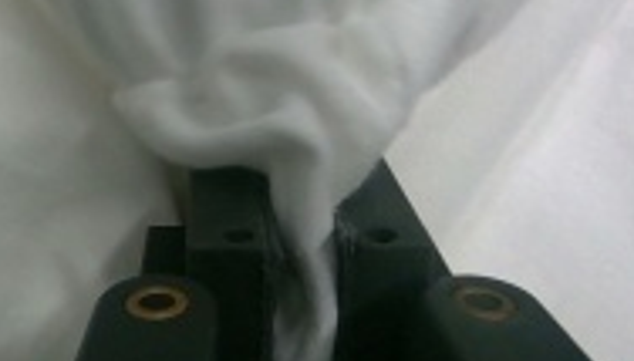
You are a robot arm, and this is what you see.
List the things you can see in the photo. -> White cloth, dark gripper jaws, pale background
The cloth located at x=288, y=123 is how far from the camera? Report lengths in mm. Just the number. -> 93
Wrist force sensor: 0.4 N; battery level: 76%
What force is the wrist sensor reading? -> The wrist force sensor reads 0.4 N.
At what distance from the camera does the spot at x=96, y=193 appear? Report lengths in mm. Just the number. -> 114
How far are the spot at x=318, y=200 and the cloth located at x=288, y=123 from each other? Report lengths in mm. Just the number. -> 10
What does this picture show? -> A dark gripper is holding a bunched-up piece of white cloth between its two jaws, against a pale background.
